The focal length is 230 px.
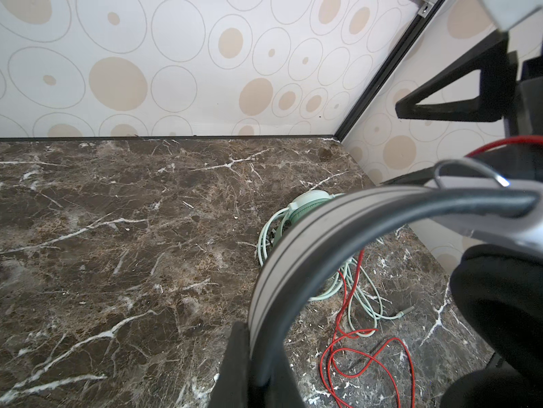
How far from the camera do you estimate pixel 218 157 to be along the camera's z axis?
0.576 m

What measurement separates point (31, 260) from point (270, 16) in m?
0.601

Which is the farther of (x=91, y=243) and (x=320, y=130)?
(x=320, y=130)

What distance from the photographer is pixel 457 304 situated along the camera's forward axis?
14.6cm

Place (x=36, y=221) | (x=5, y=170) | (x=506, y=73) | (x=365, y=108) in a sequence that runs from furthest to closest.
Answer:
(x=365, y=108) > (x=5, y=170) > (x=36, y=221) > (x=506, y=73)

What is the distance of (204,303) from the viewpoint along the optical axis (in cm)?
36.7

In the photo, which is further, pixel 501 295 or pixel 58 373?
pixel 58 373

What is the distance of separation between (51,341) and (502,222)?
1.401 ft

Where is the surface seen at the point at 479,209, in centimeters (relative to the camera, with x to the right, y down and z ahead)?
(5.9, 0.2, 7.0)

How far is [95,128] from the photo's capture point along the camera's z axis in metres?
0.476

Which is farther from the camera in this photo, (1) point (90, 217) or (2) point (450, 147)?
(2) point (450, 147)

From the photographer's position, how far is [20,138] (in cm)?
40.5

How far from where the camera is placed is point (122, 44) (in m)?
0.398

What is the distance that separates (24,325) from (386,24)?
95.4 centimetres

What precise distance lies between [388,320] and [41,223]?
25.90 inches

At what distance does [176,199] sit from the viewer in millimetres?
457

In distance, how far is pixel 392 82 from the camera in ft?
2.557

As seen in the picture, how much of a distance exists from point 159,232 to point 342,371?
0.391m

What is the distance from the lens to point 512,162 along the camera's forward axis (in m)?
0.130

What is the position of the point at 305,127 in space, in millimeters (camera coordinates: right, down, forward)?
(120, -255, 831)

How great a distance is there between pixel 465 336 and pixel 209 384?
58.9cm

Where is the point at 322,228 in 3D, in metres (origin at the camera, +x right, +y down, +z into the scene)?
(0.016, 0.007, 0.073)

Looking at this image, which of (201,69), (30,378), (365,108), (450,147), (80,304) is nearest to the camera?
(30,378)
